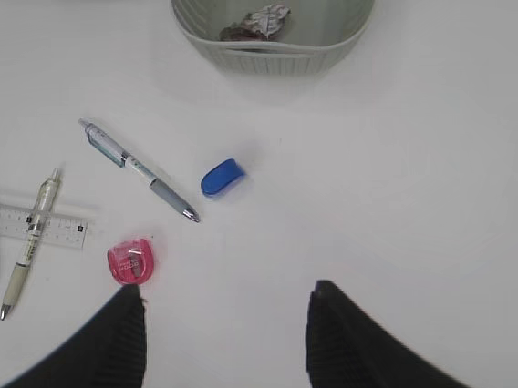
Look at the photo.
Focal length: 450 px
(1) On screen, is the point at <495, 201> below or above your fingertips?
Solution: Above
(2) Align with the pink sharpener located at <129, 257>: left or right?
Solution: Left
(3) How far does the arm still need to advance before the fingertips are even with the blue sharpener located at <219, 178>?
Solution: 252 millimetres
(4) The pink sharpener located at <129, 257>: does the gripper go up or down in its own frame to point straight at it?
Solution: Down
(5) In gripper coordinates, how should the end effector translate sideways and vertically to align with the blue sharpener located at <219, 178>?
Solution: Right: 1 millimetre, down: 64 millimetres
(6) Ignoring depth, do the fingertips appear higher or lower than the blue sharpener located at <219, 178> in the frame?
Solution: Lower
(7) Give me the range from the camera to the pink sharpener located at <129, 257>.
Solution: 402 millimetres
